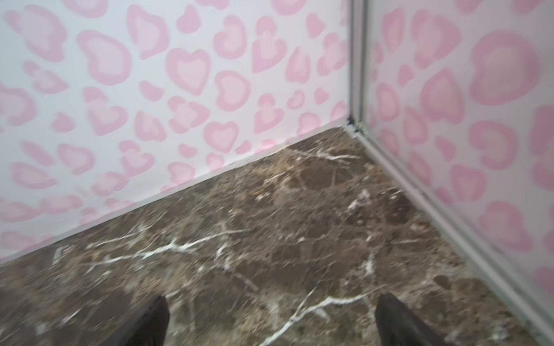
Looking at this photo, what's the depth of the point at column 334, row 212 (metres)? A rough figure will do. 0.36m
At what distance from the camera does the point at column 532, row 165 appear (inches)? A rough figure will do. 10in
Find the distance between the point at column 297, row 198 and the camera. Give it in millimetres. 390mm
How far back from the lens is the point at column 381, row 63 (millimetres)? 421mm
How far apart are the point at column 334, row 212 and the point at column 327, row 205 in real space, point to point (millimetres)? 16mm
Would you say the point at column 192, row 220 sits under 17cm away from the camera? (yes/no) no
